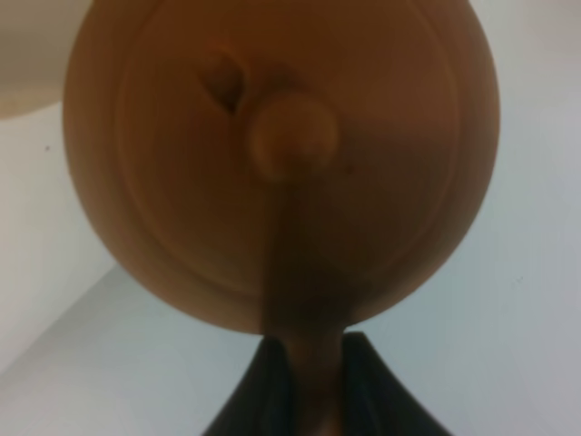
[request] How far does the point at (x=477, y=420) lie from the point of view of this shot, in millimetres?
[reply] 516 millimetres
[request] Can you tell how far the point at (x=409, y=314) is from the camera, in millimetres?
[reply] 495 millimetres
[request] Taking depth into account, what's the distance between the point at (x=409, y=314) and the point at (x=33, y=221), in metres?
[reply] 0.327 metres
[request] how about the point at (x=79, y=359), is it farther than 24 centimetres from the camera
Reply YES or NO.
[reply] YES
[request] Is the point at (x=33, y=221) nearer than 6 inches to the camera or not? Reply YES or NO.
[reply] NO
